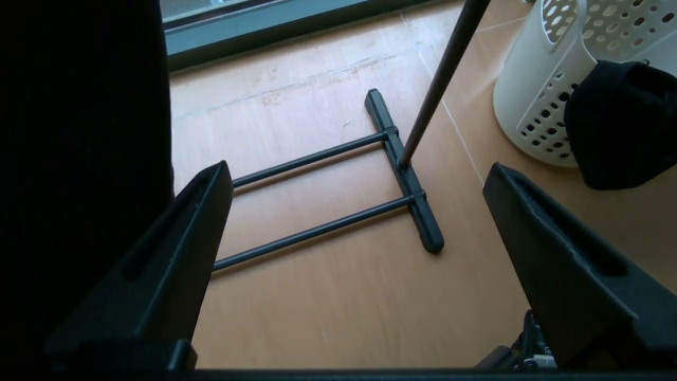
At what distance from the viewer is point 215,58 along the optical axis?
0.856 meters

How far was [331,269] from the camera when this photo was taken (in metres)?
0.704

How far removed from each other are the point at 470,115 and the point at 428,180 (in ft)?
0.637

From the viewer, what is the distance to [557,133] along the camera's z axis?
63.3 cm

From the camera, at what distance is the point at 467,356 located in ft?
2.072

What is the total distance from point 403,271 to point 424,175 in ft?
0.695

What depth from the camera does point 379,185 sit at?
74.4cm

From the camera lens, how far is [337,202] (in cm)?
74.6

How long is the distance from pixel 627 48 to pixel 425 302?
0.714m

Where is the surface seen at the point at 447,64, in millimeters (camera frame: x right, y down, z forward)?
(130, -149, 401)

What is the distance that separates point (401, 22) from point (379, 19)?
0.193 feet

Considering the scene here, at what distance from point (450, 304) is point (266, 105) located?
0.597 m

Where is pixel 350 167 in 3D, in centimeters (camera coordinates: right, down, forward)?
(3.2, -5.3, 76.3)

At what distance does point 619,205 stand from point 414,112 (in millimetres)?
477

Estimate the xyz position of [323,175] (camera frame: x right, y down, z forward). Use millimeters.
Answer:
(-28, -37, 767)

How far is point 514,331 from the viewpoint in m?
0.645

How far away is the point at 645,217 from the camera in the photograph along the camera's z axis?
2.360ft

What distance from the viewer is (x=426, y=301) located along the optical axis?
26.38 inches
